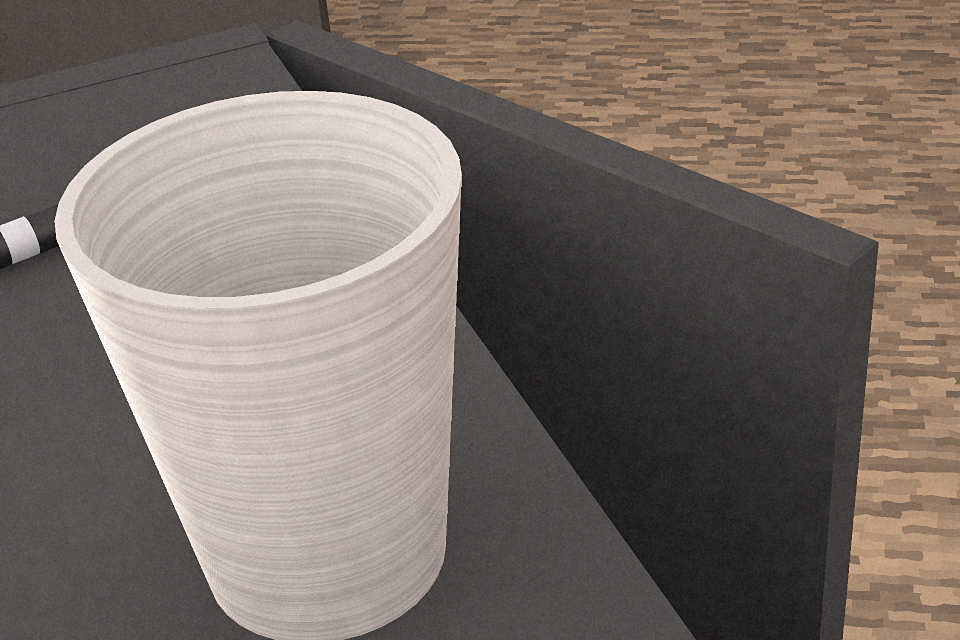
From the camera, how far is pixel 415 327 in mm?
267

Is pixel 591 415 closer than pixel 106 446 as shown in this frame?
No

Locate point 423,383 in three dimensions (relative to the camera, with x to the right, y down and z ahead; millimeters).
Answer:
(-10, 11, 278)

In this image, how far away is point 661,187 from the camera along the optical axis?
432mm

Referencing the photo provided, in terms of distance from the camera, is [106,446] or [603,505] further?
[603,505]

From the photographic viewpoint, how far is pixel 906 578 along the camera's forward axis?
82.38 inches

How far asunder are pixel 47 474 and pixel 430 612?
0.10 meters

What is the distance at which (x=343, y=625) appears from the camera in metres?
0.30

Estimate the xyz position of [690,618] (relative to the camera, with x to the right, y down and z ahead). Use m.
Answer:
(0.070, 0.099, 0.522)

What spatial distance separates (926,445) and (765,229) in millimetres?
1986

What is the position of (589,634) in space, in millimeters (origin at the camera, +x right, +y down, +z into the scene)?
(21, 61, 304)

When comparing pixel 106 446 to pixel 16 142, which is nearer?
pixel 106 446

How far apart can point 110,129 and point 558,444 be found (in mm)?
178

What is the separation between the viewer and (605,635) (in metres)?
0.30

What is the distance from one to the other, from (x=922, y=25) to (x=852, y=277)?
3.15 metres

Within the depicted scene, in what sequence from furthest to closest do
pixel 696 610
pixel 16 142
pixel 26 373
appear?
pixel 696 610 → pixel 16 142 → pixel 26 373

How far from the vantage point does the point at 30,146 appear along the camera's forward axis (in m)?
0.48

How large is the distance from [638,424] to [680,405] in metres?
0.02

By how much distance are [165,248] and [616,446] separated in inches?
9.17

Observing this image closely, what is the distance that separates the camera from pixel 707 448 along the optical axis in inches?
18.57

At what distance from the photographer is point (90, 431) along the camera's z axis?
36.5cm

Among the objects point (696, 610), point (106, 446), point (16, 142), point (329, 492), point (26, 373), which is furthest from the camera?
point (696, 610)

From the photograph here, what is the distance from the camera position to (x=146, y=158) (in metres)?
0.29
